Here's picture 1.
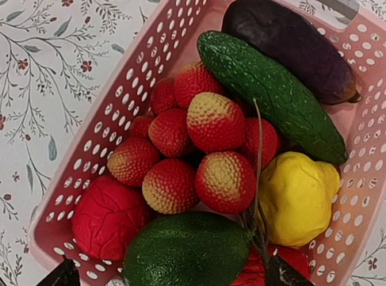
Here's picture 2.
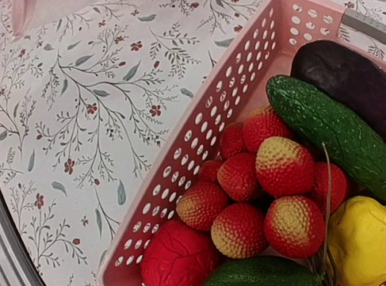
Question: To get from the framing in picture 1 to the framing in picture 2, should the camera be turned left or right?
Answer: left

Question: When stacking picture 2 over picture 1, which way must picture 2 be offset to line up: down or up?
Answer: up

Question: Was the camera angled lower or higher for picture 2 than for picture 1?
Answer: higher

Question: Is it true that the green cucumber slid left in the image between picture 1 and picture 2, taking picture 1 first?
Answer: no

